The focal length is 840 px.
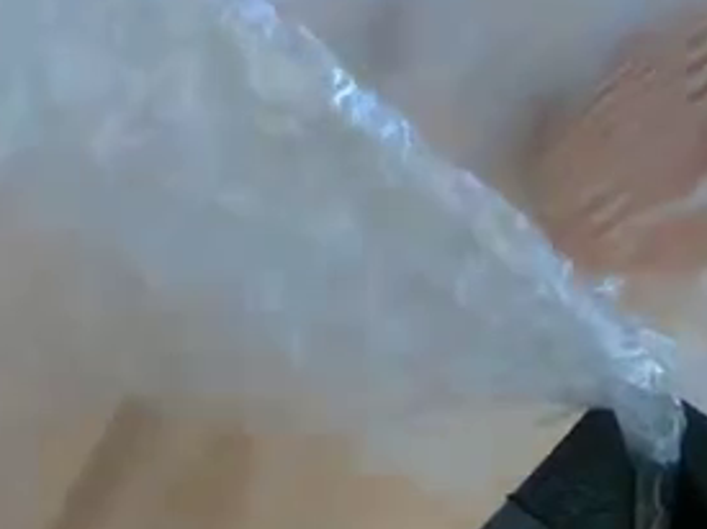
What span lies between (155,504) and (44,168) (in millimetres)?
85

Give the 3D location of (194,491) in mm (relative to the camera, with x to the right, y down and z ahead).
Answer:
(-39, 58, 223)

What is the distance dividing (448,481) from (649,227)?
0.319 ft

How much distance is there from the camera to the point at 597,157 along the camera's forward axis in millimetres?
255

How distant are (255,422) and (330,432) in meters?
0.02

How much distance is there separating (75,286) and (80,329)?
0.01 meters

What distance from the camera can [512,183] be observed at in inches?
10.97

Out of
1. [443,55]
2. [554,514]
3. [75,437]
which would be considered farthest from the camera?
[443,55]

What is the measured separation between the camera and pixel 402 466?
0.24 meters

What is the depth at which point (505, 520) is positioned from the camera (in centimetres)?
7.0

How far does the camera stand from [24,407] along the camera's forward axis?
21.6 cm

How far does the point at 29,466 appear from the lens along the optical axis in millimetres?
213

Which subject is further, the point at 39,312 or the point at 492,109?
the point at 492,109

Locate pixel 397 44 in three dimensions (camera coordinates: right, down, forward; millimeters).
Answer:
(15, -72, 277)

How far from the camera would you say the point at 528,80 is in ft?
0.95

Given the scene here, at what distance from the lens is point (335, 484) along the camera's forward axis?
0.24m

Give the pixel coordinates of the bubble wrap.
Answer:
[353,204]

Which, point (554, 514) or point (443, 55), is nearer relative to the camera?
point (554, 514)
